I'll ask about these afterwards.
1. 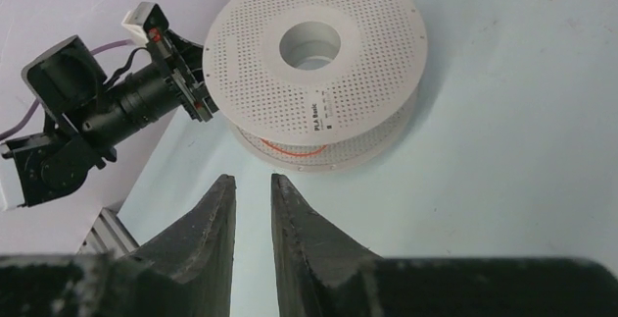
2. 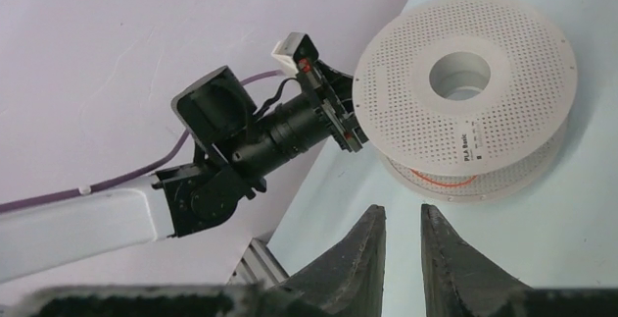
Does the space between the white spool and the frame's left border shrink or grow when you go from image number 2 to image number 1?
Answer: shrink
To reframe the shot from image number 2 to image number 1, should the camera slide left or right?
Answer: right
